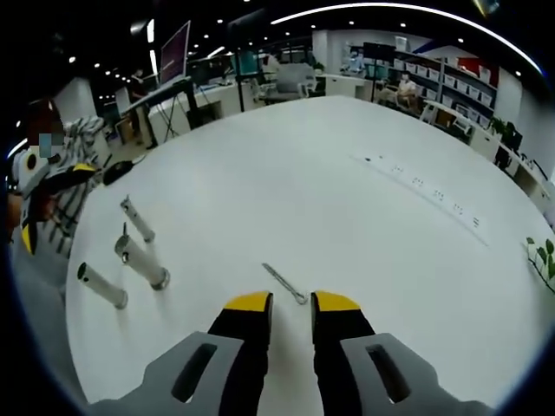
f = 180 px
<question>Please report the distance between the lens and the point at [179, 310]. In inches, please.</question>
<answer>That's 5.1 in.</answer>
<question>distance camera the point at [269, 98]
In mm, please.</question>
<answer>About 2304 mm.</answer>
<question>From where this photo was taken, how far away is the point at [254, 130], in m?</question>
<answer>0.418 m from the camera.</answer>
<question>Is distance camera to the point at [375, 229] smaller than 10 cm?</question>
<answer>No</answer>
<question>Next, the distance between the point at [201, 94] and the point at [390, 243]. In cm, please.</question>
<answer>Around 205.5 cm, point to point.</answer>
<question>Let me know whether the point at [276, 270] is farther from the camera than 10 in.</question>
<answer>No</answer>
